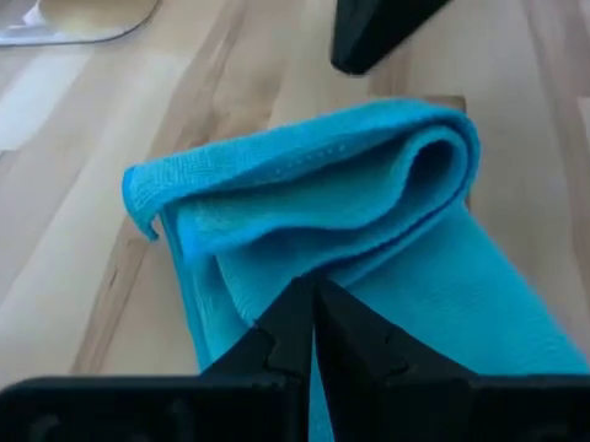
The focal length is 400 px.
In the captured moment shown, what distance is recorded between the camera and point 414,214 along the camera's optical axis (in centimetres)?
12.9

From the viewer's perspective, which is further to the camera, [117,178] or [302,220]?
[117,178]

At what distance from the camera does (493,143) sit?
0.544 feet

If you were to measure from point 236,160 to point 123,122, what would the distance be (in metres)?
0.12

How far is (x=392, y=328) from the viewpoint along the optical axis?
75 mm

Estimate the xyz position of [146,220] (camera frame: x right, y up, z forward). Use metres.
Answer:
(-0.046, 0.000, 0.121)

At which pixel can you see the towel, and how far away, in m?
(395, 295), 0.129 m

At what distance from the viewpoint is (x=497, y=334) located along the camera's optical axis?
11.9 cm

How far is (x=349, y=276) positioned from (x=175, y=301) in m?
0.07

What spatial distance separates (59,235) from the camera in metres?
0.17

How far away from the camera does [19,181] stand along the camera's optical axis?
192 mm

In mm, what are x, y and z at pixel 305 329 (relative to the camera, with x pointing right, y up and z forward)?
(2, -20, 75)

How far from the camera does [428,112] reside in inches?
4.85

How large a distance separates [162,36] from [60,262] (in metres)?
0.16

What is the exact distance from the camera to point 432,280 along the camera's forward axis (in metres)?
0.13

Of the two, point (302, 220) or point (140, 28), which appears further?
point (140, 28)

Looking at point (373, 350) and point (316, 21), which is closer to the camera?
point (373, 350)

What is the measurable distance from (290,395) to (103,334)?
128 mm
